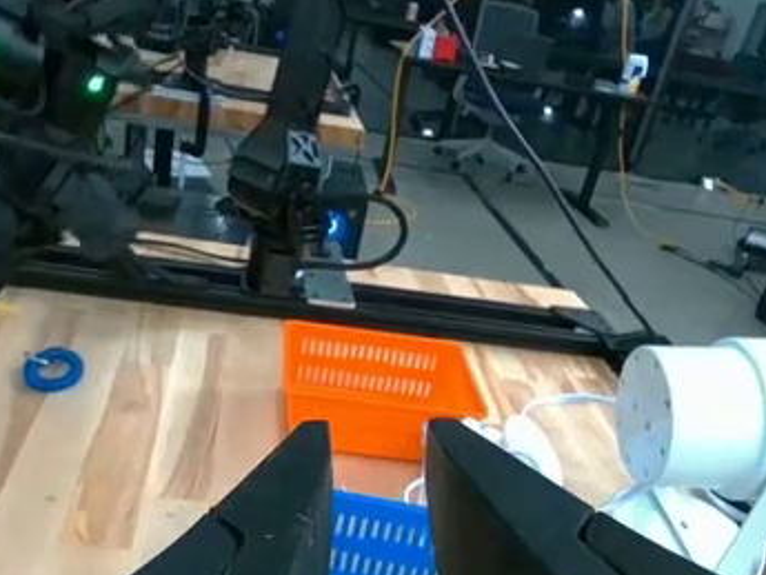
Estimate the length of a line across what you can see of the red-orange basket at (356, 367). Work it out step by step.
Physical size ≈ 16.2 cm
Opposite edges: (284, 382), (485, 407)
Apparent size = sqrt((485 - 284)^2 + (407 - 382)^2) = 203 px
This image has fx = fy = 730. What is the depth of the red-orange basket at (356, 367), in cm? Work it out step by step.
Distance = focal length * physical size / apparent size = 730 * 16.2 / 203 = 58.3 cm
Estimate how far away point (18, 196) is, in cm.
48.8
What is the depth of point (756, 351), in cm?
44.6
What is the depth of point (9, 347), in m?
0.600
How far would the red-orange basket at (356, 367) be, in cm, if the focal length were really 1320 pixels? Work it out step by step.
Distance = focal length * physical size / apparent size = 1320 * 16.2 / 203 = 105.3 cm
